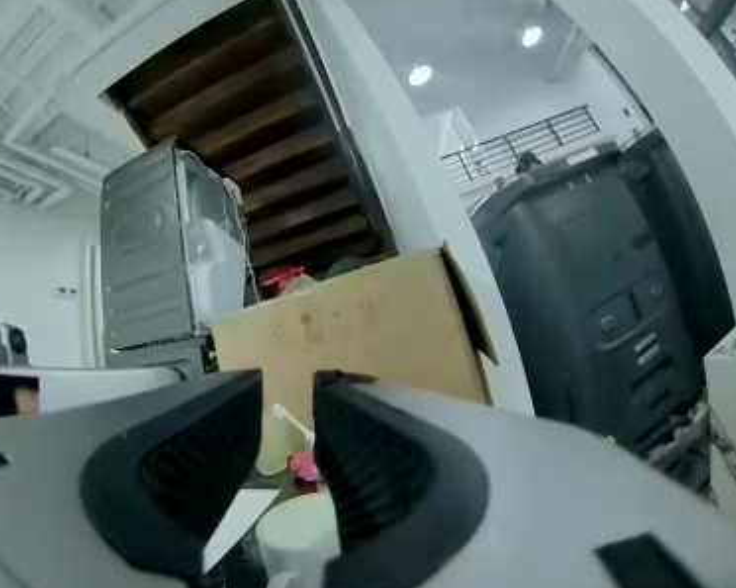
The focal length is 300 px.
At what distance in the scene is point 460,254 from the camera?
2.474ft

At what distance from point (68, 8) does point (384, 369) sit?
195.4cm

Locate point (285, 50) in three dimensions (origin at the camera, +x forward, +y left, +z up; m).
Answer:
(1.315, 0.407, 1.391)

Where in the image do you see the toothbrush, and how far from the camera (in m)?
(285, 416), 0.435 m

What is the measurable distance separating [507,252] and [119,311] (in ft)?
4.553

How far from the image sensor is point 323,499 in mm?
233

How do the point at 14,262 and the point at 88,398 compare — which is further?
the point at 14,262

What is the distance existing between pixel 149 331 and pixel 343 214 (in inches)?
67.45

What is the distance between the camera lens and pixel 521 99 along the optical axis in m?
5.461

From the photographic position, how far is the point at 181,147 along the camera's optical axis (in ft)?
3.235

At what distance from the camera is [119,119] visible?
1.238 meters

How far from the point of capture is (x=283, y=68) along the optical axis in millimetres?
1334

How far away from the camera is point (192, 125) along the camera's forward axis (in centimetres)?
147.0

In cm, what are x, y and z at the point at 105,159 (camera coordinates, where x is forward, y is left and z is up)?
(158.8, 202.2, 99.2)

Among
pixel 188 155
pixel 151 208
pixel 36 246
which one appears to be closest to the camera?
pixel 151 208

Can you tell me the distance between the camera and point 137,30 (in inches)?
30.92

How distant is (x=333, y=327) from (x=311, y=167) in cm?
170.8

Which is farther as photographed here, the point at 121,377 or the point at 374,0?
the point at 374,0
